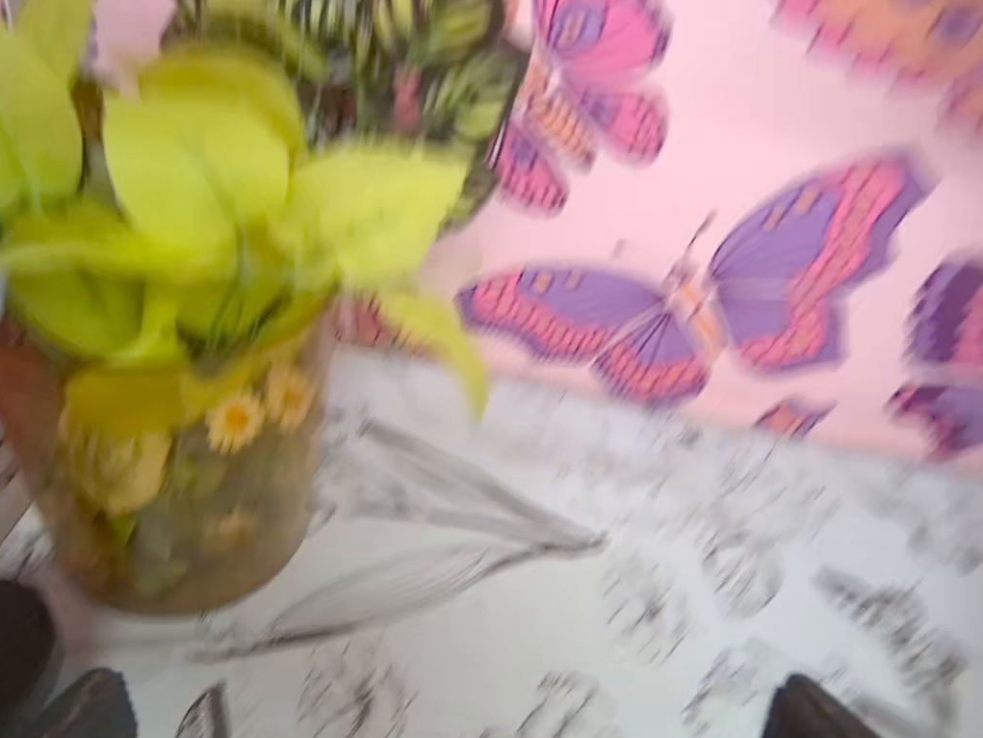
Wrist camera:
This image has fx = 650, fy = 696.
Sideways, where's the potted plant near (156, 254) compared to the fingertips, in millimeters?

left 97

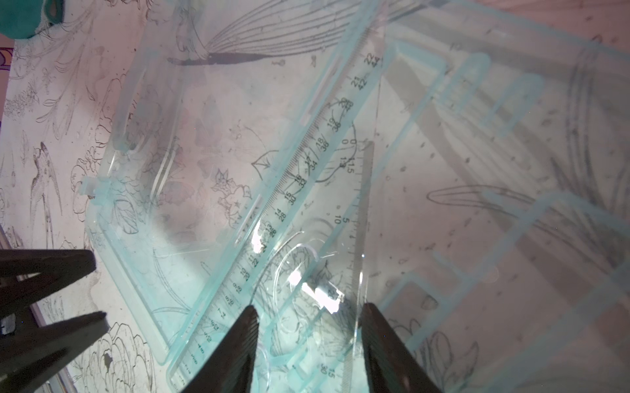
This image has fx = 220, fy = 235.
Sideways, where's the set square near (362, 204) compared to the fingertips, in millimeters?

right 25

